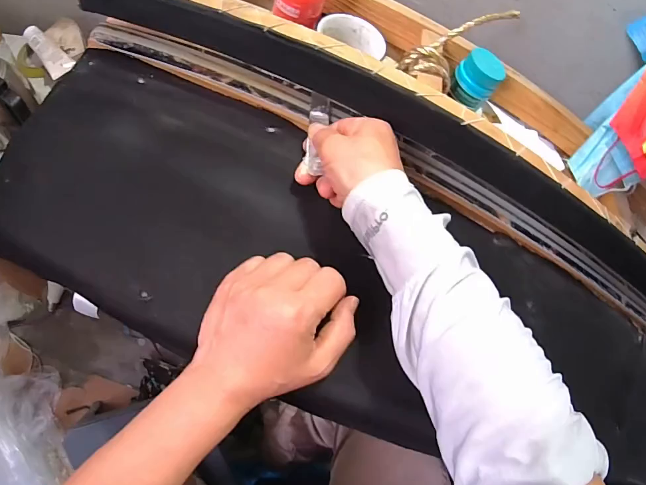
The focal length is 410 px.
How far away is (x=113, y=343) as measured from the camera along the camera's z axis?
88.7 cm

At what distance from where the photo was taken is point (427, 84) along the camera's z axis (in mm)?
329

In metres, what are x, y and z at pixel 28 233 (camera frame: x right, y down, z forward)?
(-0.243, -0.007, 0.275)

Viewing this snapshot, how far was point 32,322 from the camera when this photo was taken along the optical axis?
0.795 metres

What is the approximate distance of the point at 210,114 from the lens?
0.356 metres

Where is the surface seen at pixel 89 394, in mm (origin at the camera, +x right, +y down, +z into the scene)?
(-557, 380, 825)

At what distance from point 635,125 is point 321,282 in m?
0.348

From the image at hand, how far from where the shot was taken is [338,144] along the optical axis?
0.958 ft

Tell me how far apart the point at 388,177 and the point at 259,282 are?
11.4 cm

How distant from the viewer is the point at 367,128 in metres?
0.302

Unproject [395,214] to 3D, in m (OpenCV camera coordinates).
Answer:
(0.048, -0.018, 0.267)

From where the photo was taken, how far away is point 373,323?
329 mm

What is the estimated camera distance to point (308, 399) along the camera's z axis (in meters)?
0.347

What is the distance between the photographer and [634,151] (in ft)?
0.994
